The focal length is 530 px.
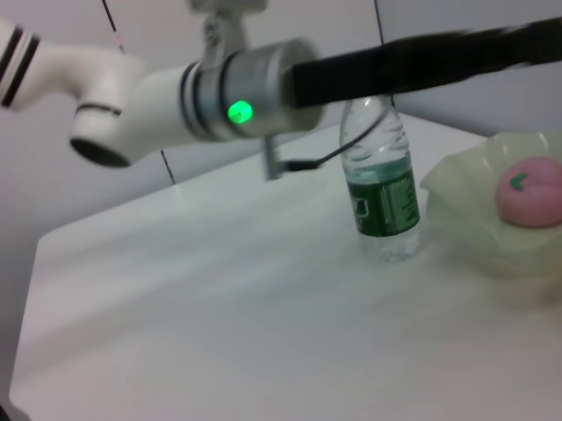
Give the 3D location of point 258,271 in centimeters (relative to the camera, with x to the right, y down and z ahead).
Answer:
(-2.9, 6.2, 54.6)

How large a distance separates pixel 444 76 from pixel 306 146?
1.846 ft

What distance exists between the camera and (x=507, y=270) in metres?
0.441

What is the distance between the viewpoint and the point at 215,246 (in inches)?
24.67

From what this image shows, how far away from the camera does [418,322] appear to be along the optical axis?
1.354 ft

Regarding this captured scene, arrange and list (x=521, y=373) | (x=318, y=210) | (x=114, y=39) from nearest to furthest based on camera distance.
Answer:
(x=521, y=373) → (x=318, y=210) → (x=114, y=39)

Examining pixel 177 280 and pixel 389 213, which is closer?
pixel 389 213

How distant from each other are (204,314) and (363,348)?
0.168m

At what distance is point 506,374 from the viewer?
13.63 inches

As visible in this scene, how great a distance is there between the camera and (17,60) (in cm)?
41.8

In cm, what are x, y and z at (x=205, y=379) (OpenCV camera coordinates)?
(-6.4, 13.1, 41.8)

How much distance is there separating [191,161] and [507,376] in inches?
25.32

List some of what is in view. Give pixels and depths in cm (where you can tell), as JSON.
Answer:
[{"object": "pale green fruit plate", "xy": [478, 219]}, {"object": "peach", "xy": [529, 189], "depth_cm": 46.9}, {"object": "bottle", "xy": [384, 189], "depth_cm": 46.3}]

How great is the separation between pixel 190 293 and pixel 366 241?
0.610 feet

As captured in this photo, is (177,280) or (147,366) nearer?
(147,366)

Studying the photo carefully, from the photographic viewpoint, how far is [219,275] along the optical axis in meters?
0.559

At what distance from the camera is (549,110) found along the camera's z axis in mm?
620

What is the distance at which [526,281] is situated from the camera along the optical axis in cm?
42.3
